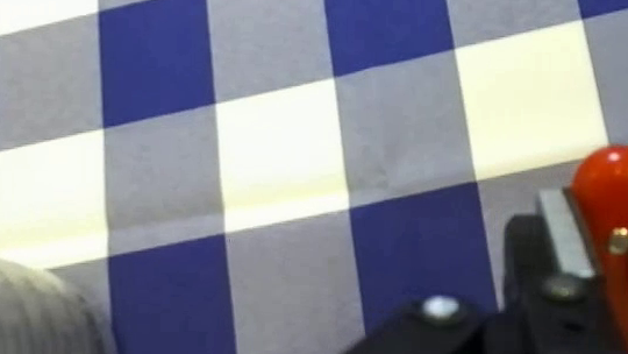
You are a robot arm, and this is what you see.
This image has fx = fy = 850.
Relative to the camera, the spoon located at [620, 185] sits at a depth of 158 millimetres.
When the spot at [12, 174] and the spot at [533, 276] are compared by distance to the camera, the closer is the spot at [533, 276].
The camera sees the spot at [109, 318] at a depth of 290 millimetres.
By my estimate, the spot at [372, 22] is 281 millimetres from the camera.
The distance of the spot at [266, 235] from the spoon located at [620, 185] is about 141 millimetres.
Relative to the camera, the spot at [266, 235] sits at a depth of 278 millimetres.
Relative to the camera, the spot at [435, 41] sits at a depth of 272 millimetres.
Measured from the camera, the spot at [188, 77] is 299 millimetres away.
